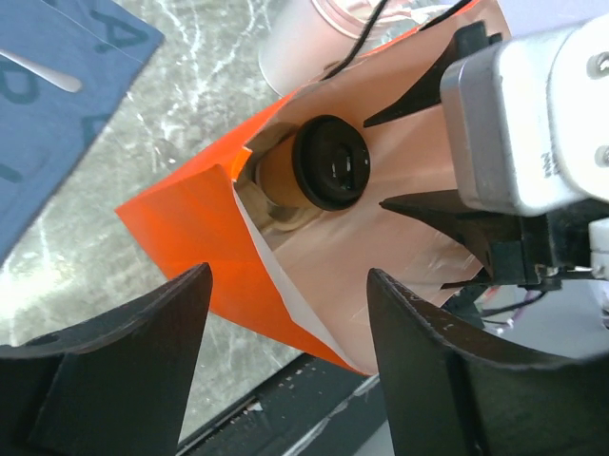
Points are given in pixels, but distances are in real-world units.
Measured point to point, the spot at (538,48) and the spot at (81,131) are 39.6 cm apart.
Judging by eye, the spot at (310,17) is 36.7 cm from the camera.
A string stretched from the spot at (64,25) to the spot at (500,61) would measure 44.8 cm.
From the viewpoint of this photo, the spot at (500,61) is 7.9 cm away.
